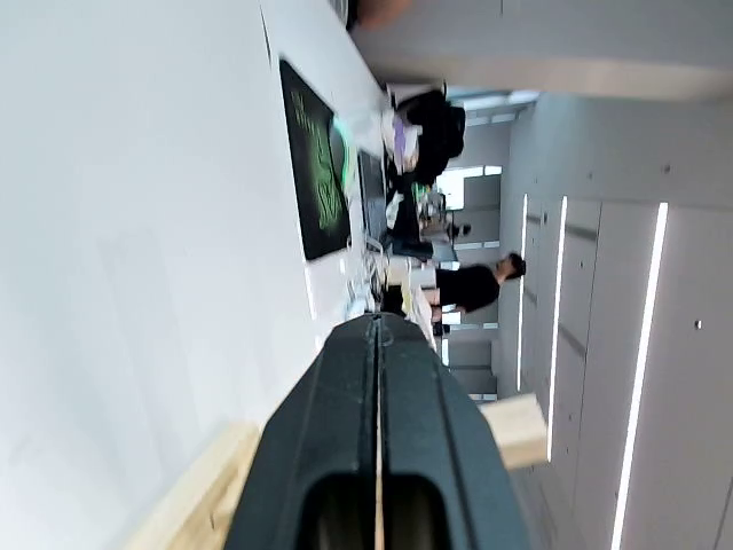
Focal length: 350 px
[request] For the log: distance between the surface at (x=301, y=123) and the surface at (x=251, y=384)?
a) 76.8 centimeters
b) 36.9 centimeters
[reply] b) 36.9 centimeters
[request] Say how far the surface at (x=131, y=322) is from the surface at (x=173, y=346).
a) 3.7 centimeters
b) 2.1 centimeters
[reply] a) 3.7 centimeters
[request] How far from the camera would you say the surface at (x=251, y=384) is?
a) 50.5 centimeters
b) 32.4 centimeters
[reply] b) 32.4 centimeters
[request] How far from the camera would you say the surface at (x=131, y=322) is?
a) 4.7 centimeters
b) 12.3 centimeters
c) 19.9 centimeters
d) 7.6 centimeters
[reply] c) 19.9 centimeters
